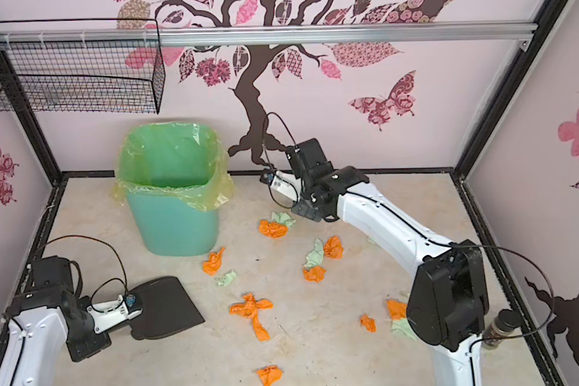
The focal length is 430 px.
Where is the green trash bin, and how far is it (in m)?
(173, 177), 1.029 m
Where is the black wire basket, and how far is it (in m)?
(127, 77), 0.819 m
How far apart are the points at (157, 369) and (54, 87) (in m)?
0.72
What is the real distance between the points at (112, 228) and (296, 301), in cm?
50.9
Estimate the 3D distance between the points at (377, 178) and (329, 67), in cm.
36.5
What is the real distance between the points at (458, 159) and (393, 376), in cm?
68.9
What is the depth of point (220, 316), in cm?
94.9
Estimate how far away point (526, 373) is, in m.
0.89
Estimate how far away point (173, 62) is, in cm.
101.2
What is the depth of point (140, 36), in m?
0.92
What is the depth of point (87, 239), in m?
0.74
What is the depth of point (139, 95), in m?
0.86
